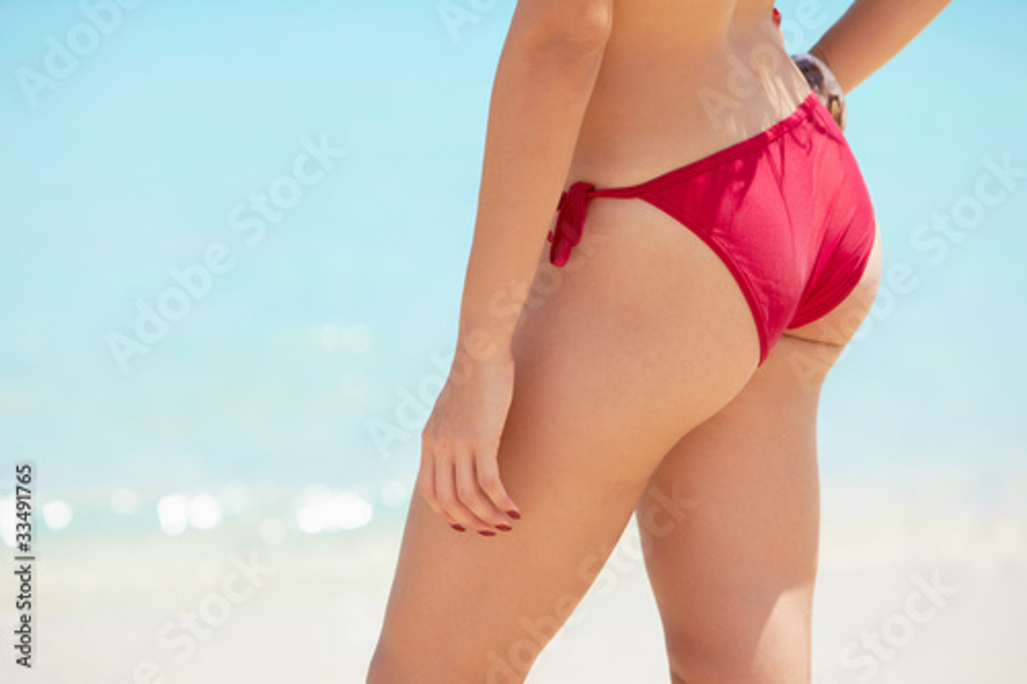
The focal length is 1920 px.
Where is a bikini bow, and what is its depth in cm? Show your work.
Location: (569, 222)
Edge pixels: (555, 266), (582, 181)
Span in the image = sqrt((582 - 555)^2 + (266 - 181)^2) = 89 px
True span: about 7.0 cm
Depth = focal length * true span / span in the image = 1920 * 7.0 / 89 = 151.0 cm
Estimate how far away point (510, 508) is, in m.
1.466
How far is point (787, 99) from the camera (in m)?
1.614
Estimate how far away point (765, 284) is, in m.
1.529
